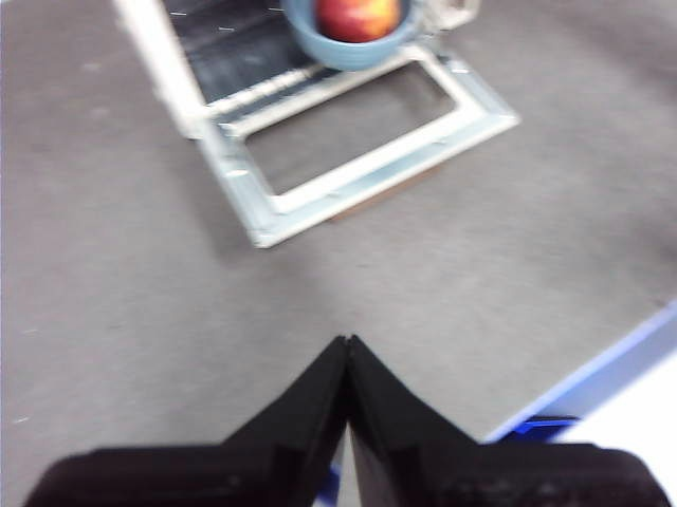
The distance between the lens and the spot at (x=367, y=392) is ninety-seven millimetres.
The distance between the lens and the spot at (x=109, y=44) is six hundred nine millimetres.
The distance between the lens and the spot at (x=600, y=279) is four hundred fifty-two millimetres.
